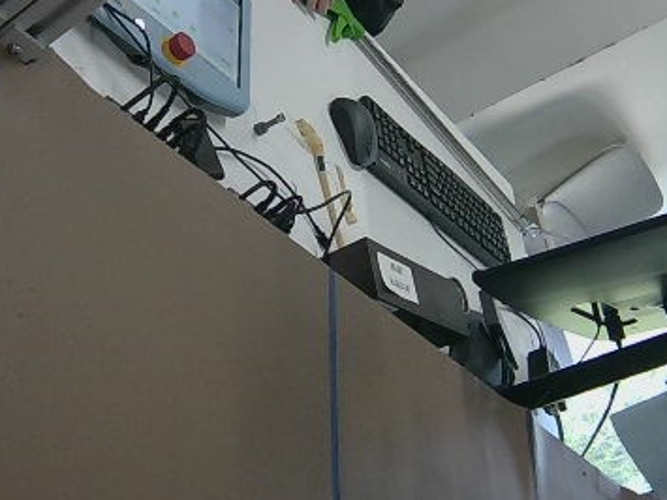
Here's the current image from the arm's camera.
Which object lies further away from the lens, point 305,495 or point 203,47? Answer in a sentence. Point 203,47, it's more distant.
What's the depth of point 572,121 in this frame? (in inches) Roughly is fine. Tell me briefly. 98 inches, roughly.
Range to point 504,36? (in inches) Roughly is fine. Tell me briefly. Estimated at 98 inches.
